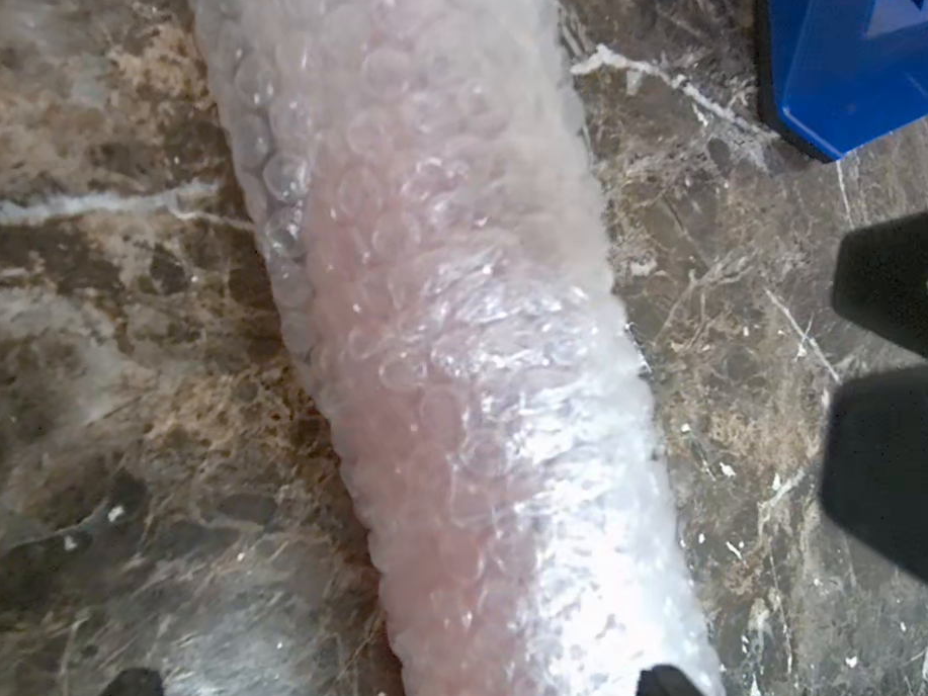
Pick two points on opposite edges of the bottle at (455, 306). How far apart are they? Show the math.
True span ≈ 6.7 cm
Edge pixels: (291, 353), (609, 263)
Span in pixels = sqrt((609 - 291)^2 + (353 - 263)^2) = 330 px
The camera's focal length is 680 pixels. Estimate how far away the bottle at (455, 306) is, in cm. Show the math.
Depth = focal length * true span / span in pixels = 680 * 6.7 / 330 = 13.8 cm
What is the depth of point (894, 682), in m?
0.310
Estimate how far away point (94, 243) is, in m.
0.137
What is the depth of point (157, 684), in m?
0.092
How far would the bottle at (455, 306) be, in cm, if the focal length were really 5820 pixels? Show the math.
Depth = focal length * true span / span in pixels = 5820 * 6.7 / 330 = 118.2 cm
